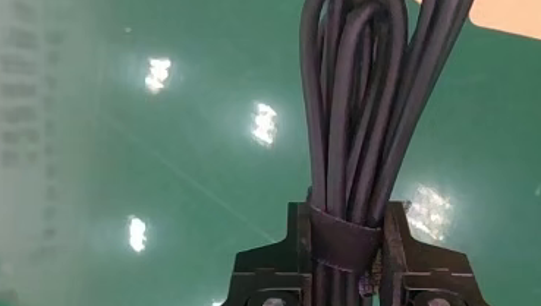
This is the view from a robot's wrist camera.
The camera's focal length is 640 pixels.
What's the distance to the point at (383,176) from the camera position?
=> 0.152 m.
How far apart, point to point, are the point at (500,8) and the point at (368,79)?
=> 0.344 m.
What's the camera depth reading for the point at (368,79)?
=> 0.150 m.
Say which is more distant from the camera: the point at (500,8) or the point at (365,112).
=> The point at (500,8).
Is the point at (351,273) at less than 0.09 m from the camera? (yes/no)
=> No.
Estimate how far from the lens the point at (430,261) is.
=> 0.136 m.
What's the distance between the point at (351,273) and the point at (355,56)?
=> 0.052 m.
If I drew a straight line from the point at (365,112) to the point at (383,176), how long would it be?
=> 0.016 m.
